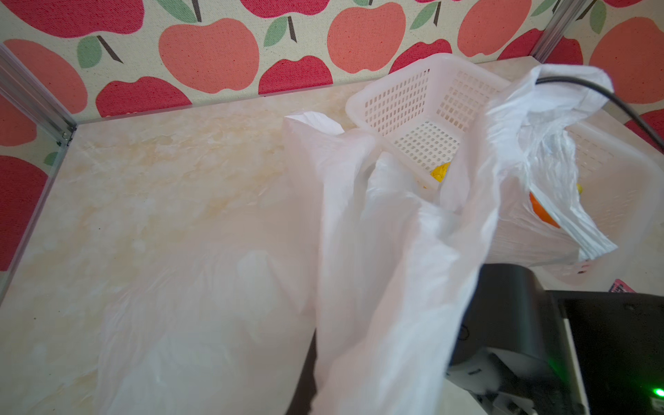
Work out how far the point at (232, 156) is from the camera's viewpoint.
approx. 44.0 cm
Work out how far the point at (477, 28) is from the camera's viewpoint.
approx. 58.9 cm
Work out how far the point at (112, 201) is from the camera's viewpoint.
approx. 38.4 cm
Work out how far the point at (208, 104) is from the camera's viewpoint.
approx. 55.3 cm
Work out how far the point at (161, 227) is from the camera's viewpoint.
approx. 36.0 cm
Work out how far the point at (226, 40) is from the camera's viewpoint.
approx. 47.1 cm
